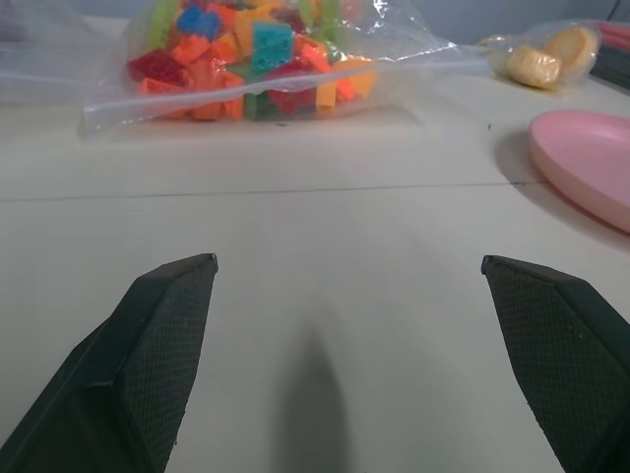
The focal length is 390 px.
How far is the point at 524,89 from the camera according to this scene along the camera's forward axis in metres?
0.476

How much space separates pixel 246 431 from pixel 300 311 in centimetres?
5.5

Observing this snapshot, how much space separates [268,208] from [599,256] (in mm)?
200

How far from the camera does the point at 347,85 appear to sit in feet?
1.012

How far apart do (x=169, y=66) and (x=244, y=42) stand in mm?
58

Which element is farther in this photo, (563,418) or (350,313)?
(350,313)

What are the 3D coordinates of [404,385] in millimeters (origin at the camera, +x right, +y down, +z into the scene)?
(33, 55, 144)

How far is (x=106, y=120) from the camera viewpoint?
273 millimetres

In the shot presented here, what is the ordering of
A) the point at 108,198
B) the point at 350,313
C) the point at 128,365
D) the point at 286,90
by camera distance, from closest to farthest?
1. the point at 128,365
2. the point at 350,313
3. the point at 108,198
4. the point at 286,90

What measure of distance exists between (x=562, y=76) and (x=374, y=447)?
522 mm

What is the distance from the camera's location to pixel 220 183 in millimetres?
243

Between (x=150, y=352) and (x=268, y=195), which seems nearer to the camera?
(x=150, y=352)

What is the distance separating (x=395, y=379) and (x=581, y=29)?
55.6cm

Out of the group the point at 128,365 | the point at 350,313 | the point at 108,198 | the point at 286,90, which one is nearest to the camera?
the point at 128,365

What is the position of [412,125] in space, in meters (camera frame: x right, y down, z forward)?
(0.083, -0.096, 0.331)

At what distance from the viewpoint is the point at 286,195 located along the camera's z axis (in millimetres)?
241

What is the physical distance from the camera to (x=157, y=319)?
66mm

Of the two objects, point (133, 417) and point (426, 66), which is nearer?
point (133, 417)

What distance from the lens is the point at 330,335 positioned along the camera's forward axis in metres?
0.162

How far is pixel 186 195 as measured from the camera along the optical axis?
0.758 feet

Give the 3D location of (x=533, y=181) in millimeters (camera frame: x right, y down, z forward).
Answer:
(162, -42, 286)

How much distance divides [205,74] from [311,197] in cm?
12.7

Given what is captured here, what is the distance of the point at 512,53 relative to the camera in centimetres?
48.0
